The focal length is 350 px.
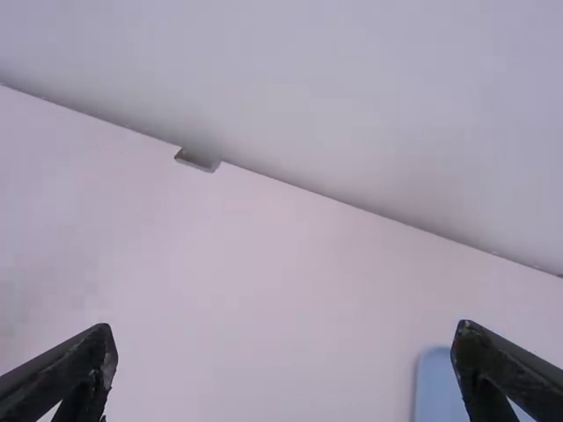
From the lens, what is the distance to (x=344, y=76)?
0.399m

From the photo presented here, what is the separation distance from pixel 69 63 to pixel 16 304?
0.360 m

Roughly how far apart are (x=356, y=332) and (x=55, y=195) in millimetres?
406

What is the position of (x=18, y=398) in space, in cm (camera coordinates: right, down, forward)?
(-4.8, 3.4, 6.3)

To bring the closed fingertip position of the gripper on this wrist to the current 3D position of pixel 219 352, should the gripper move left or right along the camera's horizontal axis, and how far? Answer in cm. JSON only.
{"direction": "left", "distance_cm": 6.5}

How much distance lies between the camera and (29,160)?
46.4 cm

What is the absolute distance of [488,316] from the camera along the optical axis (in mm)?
427

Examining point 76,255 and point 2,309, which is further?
point 76,255

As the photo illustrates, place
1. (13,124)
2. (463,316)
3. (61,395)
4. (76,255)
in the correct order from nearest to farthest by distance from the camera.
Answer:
(61,395) < (76,255) < (463,316) < (13,124)

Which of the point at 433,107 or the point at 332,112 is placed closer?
the point at 433,107

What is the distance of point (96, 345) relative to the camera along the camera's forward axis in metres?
0.086

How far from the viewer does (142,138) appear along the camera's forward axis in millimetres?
528

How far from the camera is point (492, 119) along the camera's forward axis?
378mm

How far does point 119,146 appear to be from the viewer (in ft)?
1.669

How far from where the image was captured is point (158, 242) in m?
0.418

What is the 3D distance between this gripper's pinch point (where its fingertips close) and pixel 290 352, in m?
0.287

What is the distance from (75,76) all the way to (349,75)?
419mm

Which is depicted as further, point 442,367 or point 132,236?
point 132,236

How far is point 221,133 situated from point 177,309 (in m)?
0.268

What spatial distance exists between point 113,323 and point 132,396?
2.94 inches

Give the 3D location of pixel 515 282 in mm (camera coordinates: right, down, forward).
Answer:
(318, 93, 468)

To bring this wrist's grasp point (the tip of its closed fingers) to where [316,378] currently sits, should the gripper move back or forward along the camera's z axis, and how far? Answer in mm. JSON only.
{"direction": "forward", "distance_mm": 253}

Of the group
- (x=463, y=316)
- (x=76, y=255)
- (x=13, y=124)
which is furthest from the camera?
(x=13, y=124)

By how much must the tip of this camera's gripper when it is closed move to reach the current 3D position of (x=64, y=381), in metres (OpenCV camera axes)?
(-0.048, 0.001, -0.021)

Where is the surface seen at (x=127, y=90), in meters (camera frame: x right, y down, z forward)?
(-0.233, -0.186, 0.514)

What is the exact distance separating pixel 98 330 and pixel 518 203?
0.502 m

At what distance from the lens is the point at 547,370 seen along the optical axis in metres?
0.065
